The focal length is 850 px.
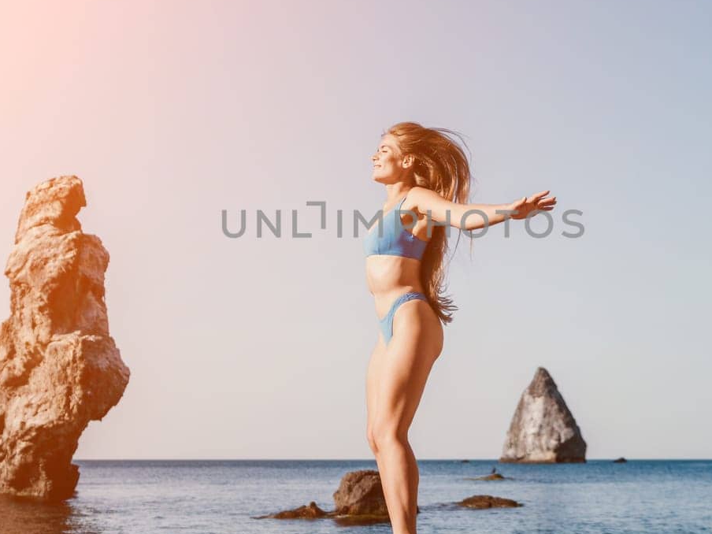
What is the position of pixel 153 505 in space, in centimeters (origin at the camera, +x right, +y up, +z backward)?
(-868, -1026, -3807)

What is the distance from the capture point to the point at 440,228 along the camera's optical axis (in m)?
5.89

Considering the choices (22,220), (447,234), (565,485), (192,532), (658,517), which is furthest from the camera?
(565,485)

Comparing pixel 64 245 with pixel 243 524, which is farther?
pixel 64 245

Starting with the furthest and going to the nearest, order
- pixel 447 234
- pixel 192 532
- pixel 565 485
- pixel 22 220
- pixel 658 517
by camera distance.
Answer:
pixel 565 485
pixel 22 220
pixel 658 517
pixel 192 532
pixel 447 234

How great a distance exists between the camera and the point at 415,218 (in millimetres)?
5657

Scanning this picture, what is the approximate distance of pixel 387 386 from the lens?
5.44 m

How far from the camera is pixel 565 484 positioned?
62.6m

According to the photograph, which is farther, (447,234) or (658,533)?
(658,533)

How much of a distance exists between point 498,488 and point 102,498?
28.5 meters

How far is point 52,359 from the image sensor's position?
35.9 metres

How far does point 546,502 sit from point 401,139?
39.1 m

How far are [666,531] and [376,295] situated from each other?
24228 mm

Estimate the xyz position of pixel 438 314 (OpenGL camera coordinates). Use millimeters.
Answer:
(572, -326, -5892)

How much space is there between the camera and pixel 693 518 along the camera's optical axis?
31.7 metres

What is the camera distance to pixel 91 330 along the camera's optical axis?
123 ft

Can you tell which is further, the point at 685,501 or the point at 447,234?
the point at 685,501

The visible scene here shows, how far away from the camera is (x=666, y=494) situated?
50703 mm

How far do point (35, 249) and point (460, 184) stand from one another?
34.5m

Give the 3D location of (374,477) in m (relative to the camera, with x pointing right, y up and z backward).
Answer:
(0.62, -6.71, -27.71)

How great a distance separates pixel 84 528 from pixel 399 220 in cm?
2094

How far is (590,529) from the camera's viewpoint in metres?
27.2

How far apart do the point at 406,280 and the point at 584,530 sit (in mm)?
23779
